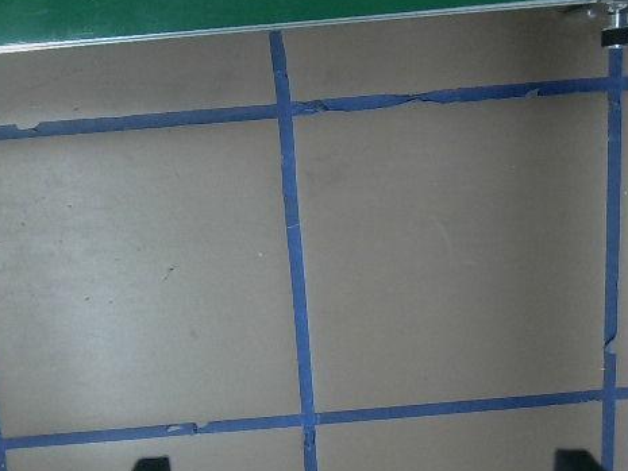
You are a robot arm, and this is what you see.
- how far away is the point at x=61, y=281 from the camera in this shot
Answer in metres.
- approx. 0.467 metres
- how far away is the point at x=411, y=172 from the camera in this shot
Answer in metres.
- approx. 0.457 metres
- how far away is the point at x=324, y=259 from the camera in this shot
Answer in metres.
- approx. 0.468 metres
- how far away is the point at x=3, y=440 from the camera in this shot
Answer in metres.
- approx. 0.491 metres
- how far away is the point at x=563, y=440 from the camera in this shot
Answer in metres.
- approx. 0.500 metres
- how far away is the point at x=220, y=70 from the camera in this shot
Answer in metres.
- approx. 0.441 metres
